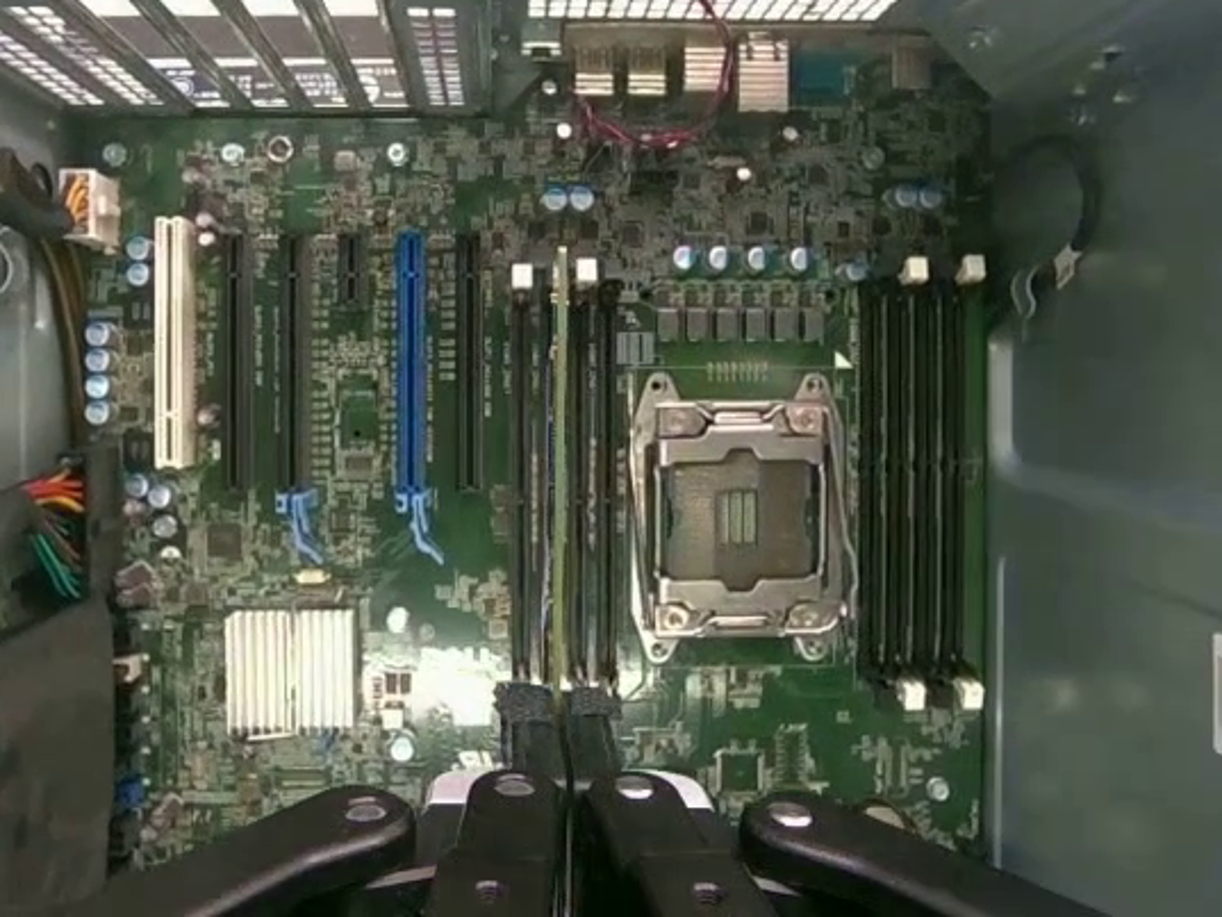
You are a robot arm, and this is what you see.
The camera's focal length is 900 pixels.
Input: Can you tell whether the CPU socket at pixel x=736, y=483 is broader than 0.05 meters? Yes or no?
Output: yes
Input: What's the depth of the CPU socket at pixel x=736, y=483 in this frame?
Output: about 31.8 centimeters
